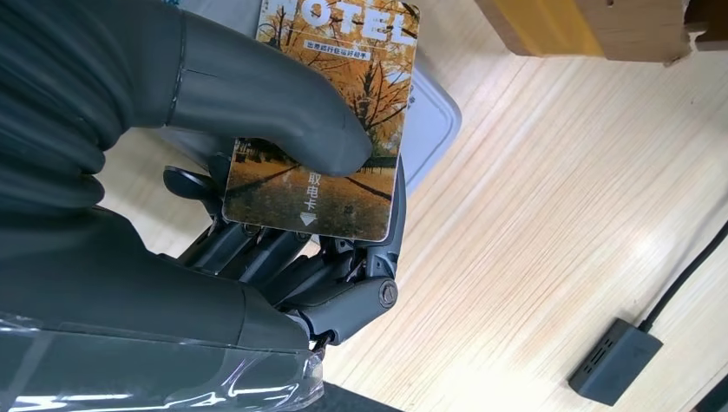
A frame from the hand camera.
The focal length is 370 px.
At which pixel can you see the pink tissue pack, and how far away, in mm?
There isn't a pink tissue pack in this view.
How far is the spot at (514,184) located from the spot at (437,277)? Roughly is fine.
80 mm
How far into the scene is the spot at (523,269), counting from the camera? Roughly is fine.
276 mm
